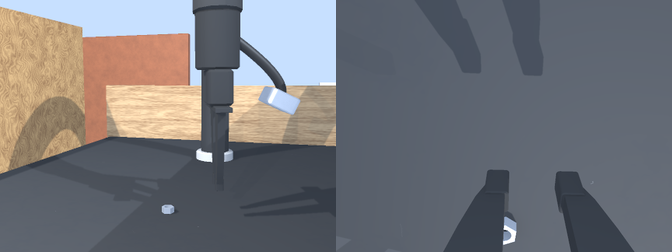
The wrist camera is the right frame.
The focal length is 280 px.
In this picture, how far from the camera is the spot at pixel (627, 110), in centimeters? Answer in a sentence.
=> Seen from the camera, the spot at pixel (627, 110) lies at a depth of 16.1cm.
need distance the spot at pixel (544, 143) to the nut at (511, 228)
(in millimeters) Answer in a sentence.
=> Measured in 3D, the distance from the spot at pixel (544, 143) to the nut at (511, 228) is 65mm.
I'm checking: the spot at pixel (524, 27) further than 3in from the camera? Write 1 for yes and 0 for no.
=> 1
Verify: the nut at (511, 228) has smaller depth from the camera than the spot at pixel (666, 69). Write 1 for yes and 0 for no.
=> 0
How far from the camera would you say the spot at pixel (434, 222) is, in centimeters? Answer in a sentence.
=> The estimated depth of the spot at pixel (434, 222) from the camera is 20.5cm.
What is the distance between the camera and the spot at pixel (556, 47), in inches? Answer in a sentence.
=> The range from the camera to the spot at pixel (556, 47) is 5.8in.
